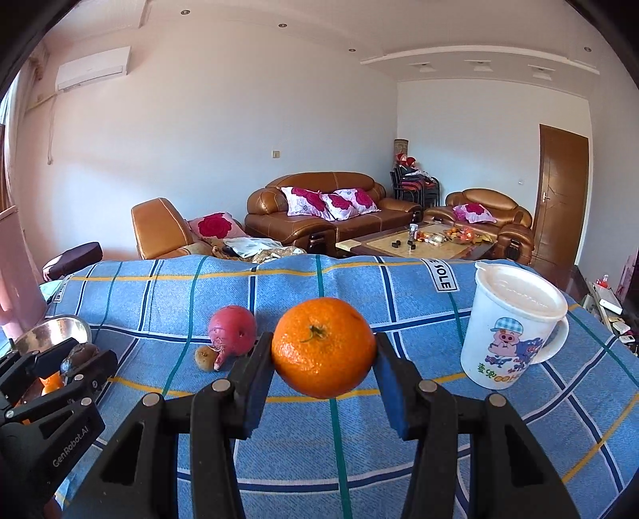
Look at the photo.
If this photo were rotated a quarter turn clockwise, would the pink fruit @ x=231, y=325 end up above or below the white cartoon mug? Return JSON.
Answer:
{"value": "above"}
If the frame were rotated by two half-turns, where would the white cartoon mug sit relative to the glossy orange @ x=322, y=348, left or right? Return JSON.
Answer:
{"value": "right"}
Is the claim 'the white cartoon mug is nearer the camera than the glossy orange @ x=322, y=348' false? Return JSON.
Answer:
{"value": "yes"}
If the two objects were slid sideways until they lined up along the camera's line of sight, which would be blocked from view, the white cartoon mug or the pink fruit @ x=231, y=325? Return JSON.
Answer:
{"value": "the pink fruit"}
If the pink fruit @ x=231, y=325 and the glossy orange @ x=322, y=348 were towed in a line straight toward the camera, would the glossy orange @ x=322, y=348 be in front? Return JSON.
Answer:
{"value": "yes"}
